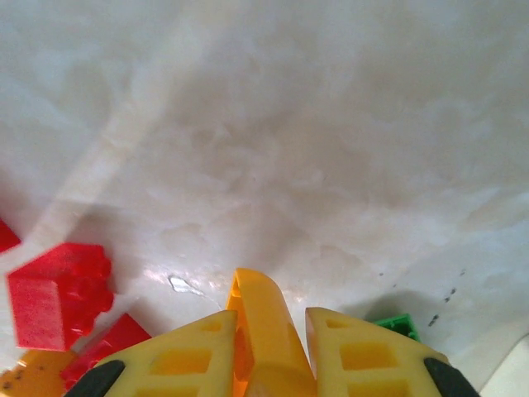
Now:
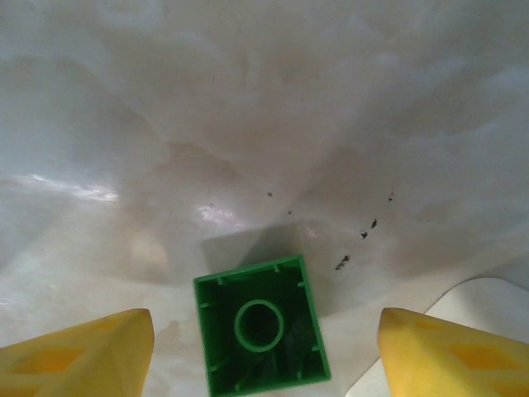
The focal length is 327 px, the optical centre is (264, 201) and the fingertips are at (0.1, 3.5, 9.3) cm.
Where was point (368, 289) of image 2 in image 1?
[455, 341]
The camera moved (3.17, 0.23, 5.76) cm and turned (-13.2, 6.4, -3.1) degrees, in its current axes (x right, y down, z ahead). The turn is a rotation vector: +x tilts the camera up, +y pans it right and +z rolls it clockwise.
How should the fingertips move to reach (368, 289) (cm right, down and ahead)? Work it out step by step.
Same point in image 1: (455, 341)
Lens distortion: small, but the parallax is too slight for a reliable depth
Depth by eye ≈ 10.7 cm
Right of the camera = (x - centre x) × depth / focal length = (368 - 264) × 10.7 / 327 = 3.4 cm
Down from the camera = (y - centre y) × depth / focal length = (289 - 201) × 10.7 / 327 = 2.9 cm
Offset = (right, down, depth) - fingertips = (3.4, 2.9, 10.7) - (0.1, 3.5, 9.3) = (3.3, -0.6, 1.4) cm
Would the fingertips close on that exact spot? no
